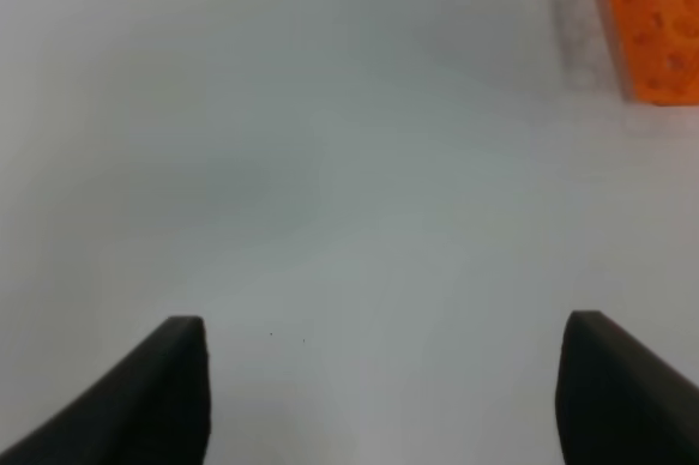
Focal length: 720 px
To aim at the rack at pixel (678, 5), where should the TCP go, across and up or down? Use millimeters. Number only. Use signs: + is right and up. [181, 6]
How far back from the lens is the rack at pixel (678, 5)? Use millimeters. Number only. 430
